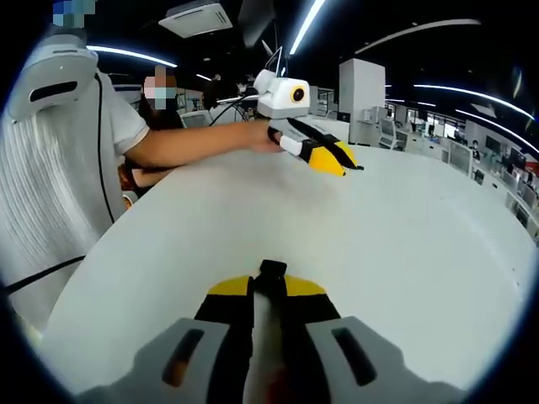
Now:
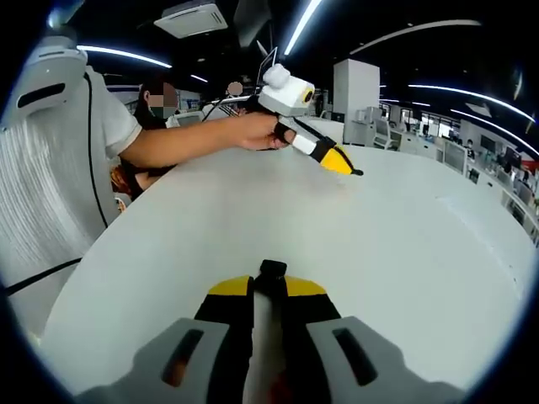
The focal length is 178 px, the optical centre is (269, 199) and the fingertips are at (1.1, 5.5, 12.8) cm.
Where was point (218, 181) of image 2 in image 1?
[221, 181]
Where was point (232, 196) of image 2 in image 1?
[234, 197]
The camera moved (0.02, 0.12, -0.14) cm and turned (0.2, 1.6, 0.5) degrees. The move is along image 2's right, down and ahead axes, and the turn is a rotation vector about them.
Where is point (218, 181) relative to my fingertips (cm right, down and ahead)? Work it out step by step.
Same point in image 1: (221, 181)
Lens distortion: small
With the camera's turn undone = (221, 181) rotated by (-0.2, -1.6, -0.5) degrees = (215, 182)
Disparity in x = 215 − 218 = -3 px, too small to triangulate
Depth ≈ 31.4 cm
Right of the camera ≈ -9.3 cm
Down from the camera ≈ -3.2 cm
From the fingertips = (right, down, depth) − fingertips = (-9.3, -3.2, 31.4) − (1.1, 5.5, 12.8) = (-10.4, -8.7, 18.6) cm
Would closing now pinch that exact spot? no
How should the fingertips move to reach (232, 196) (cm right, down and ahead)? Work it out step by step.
Same point in image 1: (234, 197)
Lens distortion: small
With the camera's turn undone = (234, 197) rotated by (-0.2, -1.6, -0.5) degrees = (229, 198)
Disparity in x = 229 − 232 = -3 px, too small to triangulate
Depth ≈ 26.2 cm
Right of the camera = (x − centre x) × depth / focal length = (232 − 269) × 26.2 / 178 = -5.4 cm
Down from the camera = (y − centre y) × depth / focal length = (196 − 199) × 26.2 / 178 = -0.4 cm
From the fingertips = (right, down, depth) − fingertips = (-5.4, -0.4, 26.2) − (1.1, 5.5, 12.8) = (-6.5, -5.9, 13.4) cm
Would closing now pinch that exact spot? no
